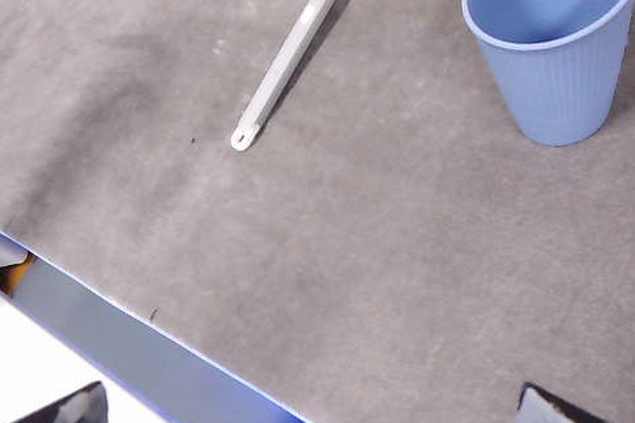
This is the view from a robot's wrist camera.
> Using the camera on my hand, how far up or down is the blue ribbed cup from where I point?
Moving 3.4 inches up aligns it.
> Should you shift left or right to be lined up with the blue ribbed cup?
Right, no doubt.
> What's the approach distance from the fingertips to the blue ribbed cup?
That'd be 10.6 inches.
